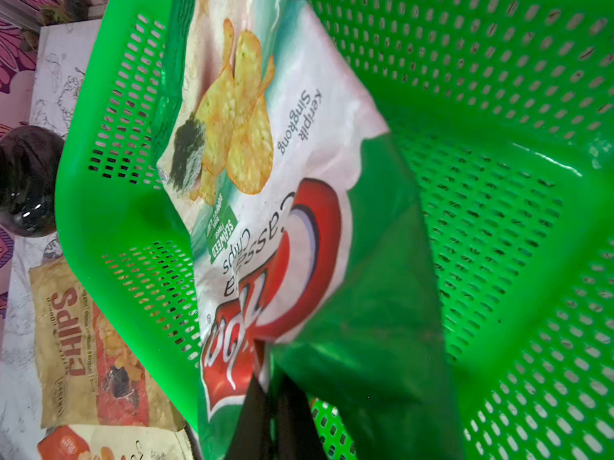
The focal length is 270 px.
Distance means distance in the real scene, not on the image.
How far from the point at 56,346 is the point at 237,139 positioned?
1.407 ft

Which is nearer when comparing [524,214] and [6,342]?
[524,214]

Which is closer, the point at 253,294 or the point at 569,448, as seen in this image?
the point at 253,294

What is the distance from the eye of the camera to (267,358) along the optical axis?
0.080 m

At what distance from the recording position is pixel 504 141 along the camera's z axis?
0.183 metres

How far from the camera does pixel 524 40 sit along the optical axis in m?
0.137

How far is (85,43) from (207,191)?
37.8 centimetres

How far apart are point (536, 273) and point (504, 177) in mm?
57

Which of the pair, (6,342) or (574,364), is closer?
(574,364)

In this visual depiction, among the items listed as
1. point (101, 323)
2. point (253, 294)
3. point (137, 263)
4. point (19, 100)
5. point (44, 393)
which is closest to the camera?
point (253, 294)

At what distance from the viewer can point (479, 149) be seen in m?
0.189

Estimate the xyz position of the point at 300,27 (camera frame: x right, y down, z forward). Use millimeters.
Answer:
(-3, -65, 90)

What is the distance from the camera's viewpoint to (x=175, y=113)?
0.631 ft

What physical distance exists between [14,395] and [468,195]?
71.8 centimetres

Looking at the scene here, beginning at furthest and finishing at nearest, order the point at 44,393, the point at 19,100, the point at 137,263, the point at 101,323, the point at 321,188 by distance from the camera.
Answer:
the point at 19,100 → the point at 44,393 → the point at 101,323 → the point at 137,263 → the point at 321,188

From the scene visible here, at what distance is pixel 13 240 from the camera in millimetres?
461

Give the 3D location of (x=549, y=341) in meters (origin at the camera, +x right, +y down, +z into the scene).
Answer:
(0.132, 0.057, 0.164)

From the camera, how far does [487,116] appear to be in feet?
0.585

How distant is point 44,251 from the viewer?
1.258ft

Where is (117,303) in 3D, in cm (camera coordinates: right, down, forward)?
(-13.5, 4.8, 17.6)

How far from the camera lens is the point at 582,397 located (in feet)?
0.463

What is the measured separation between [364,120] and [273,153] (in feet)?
0.159

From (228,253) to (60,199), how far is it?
0.514ft
